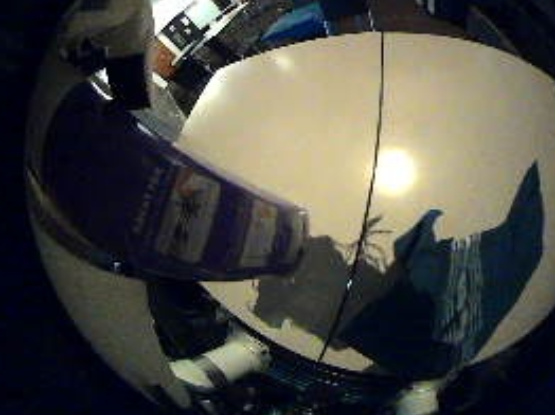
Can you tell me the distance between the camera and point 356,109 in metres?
0.243

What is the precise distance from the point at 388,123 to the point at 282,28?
1643mm

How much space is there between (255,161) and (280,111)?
0.143 meters

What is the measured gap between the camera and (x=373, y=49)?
0.223 meters

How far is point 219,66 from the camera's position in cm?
178.0

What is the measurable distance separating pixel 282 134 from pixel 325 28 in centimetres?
151.0

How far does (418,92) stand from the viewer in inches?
6.93

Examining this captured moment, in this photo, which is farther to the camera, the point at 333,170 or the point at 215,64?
the point at 215,64

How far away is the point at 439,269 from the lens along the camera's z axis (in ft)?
0.457

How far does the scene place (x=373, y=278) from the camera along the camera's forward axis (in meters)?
0.212

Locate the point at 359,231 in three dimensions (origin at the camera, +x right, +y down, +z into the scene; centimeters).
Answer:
(12.0, 4.2, 22.6)

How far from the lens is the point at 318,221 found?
26.3 centimetres

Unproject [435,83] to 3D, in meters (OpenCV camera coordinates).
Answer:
(0.320, -0.236, 0.151)

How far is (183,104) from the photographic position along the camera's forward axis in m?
2.998

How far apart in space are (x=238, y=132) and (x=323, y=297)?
435 mm

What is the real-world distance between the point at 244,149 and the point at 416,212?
1.281ft

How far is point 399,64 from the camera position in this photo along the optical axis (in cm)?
19.3

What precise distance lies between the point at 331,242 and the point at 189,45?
16.052 feet

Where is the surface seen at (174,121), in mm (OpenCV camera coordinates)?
(-1233, -863, 1523)

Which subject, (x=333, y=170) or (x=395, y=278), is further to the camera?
(x=333, y=170)

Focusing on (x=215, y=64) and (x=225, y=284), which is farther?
(x=215, y=64)

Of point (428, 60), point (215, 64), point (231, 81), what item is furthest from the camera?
point (215, 64)

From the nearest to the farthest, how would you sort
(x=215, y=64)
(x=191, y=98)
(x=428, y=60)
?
(x=428, y=60) < (x=215, y=64) < (x=191, y=98)
